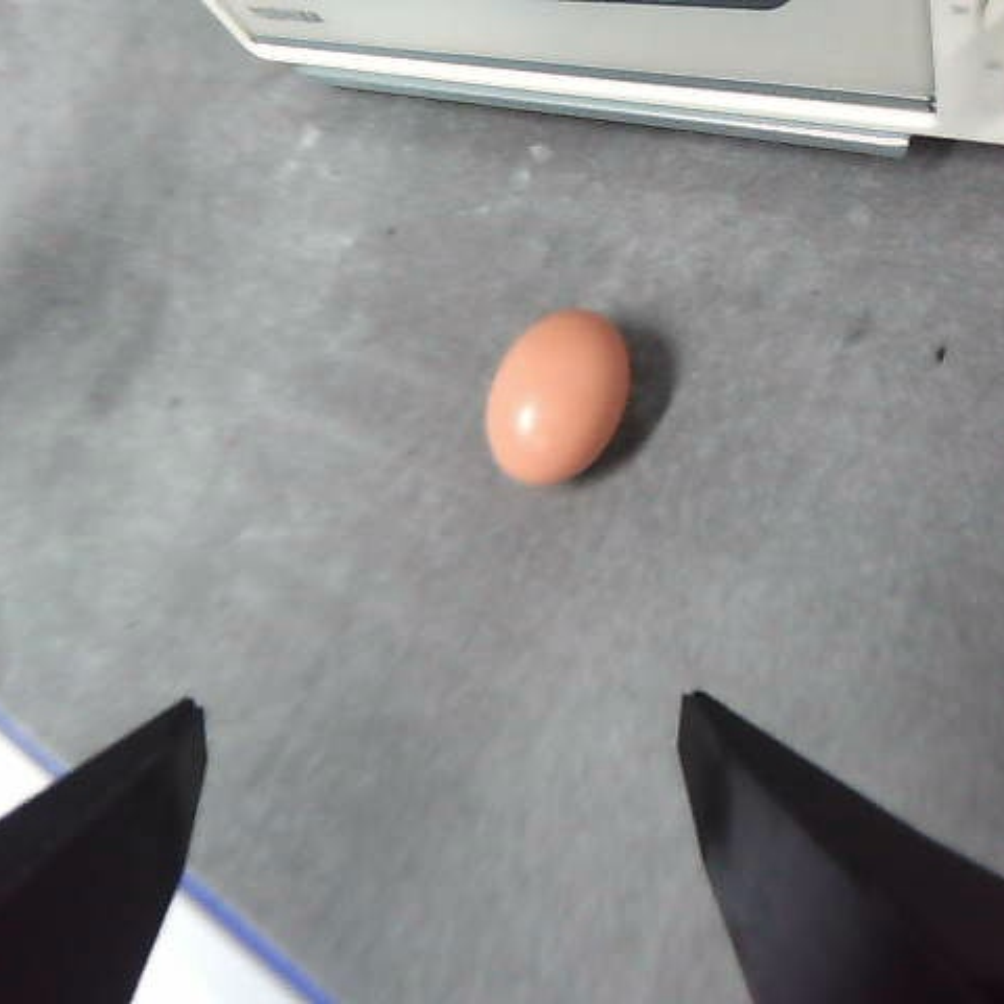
the egg seen at <557, 402> width (meters): 0.042
